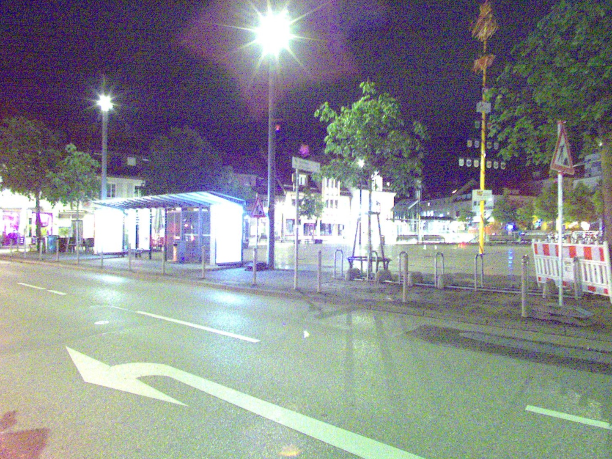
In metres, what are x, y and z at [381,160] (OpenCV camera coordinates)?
(2.13, -1.89, 12.16)

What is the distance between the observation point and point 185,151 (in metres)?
32.0

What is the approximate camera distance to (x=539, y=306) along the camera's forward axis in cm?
759

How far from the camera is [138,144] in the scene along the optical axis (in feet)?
144

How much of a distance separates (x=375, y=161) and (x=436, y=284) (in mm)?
3745

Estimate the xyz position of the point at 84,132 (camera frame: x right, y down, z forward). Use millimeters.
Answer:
(-22162, -9417, 40730)

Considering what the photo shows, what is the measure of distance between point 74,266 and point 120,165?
26776mm

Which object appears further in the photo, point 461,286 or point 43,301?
point 461,286

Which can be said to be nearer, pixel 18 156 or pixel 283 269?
pixel 283 269

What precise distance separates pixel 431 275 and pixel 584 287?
4.57 meters

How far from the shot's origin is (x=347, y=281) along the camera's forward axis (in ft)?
36.7

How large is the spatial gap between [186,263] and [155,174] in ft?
61.2

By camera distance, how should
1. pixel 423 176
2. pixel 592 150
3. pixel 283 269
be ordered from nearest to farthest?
pixel 592 150
pixel 423 176
pixel 283 269

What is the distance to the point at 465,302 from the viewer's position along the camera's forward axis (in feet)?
27.0

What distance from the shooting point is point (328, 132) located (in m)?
11.5

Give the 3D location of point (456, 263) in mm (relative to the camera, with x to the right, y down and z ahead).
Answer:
(5953, 1307, 17191)

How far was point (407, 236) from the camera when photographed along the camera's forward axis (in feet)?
155

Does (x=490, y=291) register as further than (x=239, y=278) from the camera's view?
No

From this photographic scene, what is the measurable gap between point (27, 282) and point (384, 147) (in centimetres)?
1077

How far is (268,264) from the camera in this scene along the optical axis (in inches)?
654

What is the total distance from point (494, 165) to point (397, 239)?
1632cm

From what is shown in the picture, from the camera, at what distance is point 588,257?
8499 millimetres

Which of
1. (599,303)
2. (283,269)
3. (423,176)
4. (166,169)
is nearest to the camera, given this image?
(599,303)
